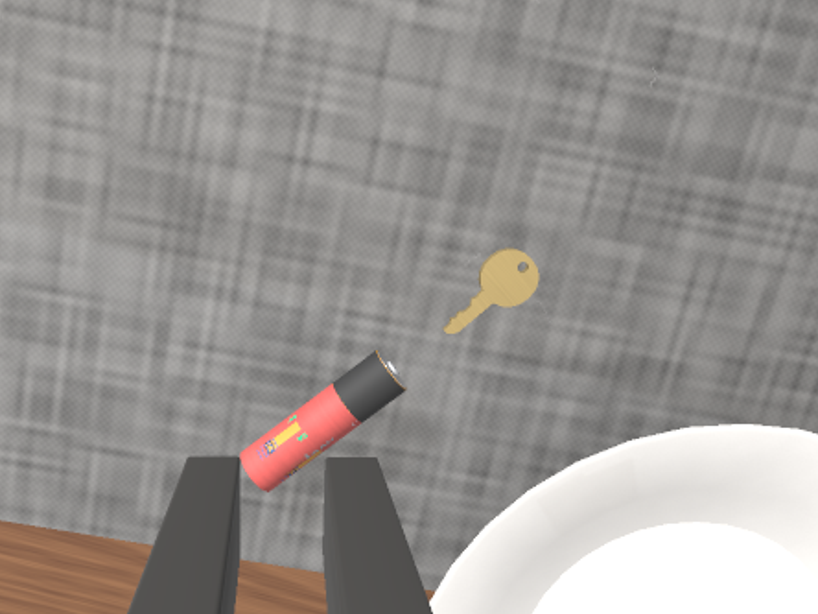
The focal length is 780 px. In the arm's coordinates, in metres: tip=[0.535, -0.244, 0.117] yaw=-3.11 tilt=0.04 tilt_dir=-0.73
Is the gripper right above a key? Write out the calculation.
Key: pixel (498, 286)
Where the gripper would land: (298, 277)
Error right in the image ≈ 0.073 m
Error up in the image ≈ -0.001 m
Image right, in the arm's axes = (cos(yaw), sin(yaw)) = (cos(-3.11), sin(-3.11)) = (-1.000, -0.032)
Image up, in the arm's axes = (-sin(yaw), cos(yaw)) = (0.032, -1.000)
Move = error right × image right + error up × image up = 0.073 × (-1.000, -0.032) + (-0.001) × (0.032, -1.000) = (-0.073, -0.001) m
Target = tip + move = (0.535, -0.244) + (-0.073, -0.001) = (0.462, -0.245) m
Distance to move = √((-0.073)² + (-0.001)²) = 0.073 m
Lined up (within 0.02 m)? 0.073 ≥ 0.02, so no
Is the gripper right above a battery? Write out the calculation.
Battery: pixel (323, 421)
Where the gripper would land: (298, 277)
Error right in the image ≈ 0.010 m
Error up in the image ≈ -0.049 m
Image right, in the arm's axes = (cos(yaw), sin(yaw)) = (cos(-3.11), sin(-3.11)) = (-1.000, -0.032)
Image up, in the arm's axes = (-sin(yaw), cos(yaw)) = (0.032, -1.000)
Move = error right × image right + error up × image up = 0.010 × (-1.000, -0.032) + (-0.049) × (0.032, -1.000) = (-0.012, 0.049) m
Target = tip + move = (0.535, -0.244) + (-0.012, 0.049) = (0.523, -0.195) m
Distance to move = √((-0.012)² + 0.049²) = 0.050 m
Lined up (within 0.02 m)? 0.050 ≥ 0.02, so no
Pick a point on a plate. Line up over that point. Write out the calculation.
Plate: pixel (739, 598)
Where the gripper would land: (298, 277)
Error right in the image ≈ 0.182 m
Error up in the image ≈ -0.128 m
Image right, in the arm's axes = (cos(yaw), sin(yaw)) = (cos(-3.11), sin(-3.11)) = (-1.000, -0.032)
Image up, in the arm's axes = (-sin(yaw), cos(yaw)) = (0.032, -1.000)
Move = error right × image right + error up × image up = 0.182 × (-1.000, -0.032) + (-0.128) × (0.032, -1.000) = (-0.186, 0.122) m
Target = tip + move = (0.535, -0.244) + (-0.186, 0.122) = (0.349, -0.122) m
Distance to move = √((-0.186)² + 0.122²) = 0.222 m
Already lined up (within 0.02 m)? 0.222 ≥ 0.02, so no
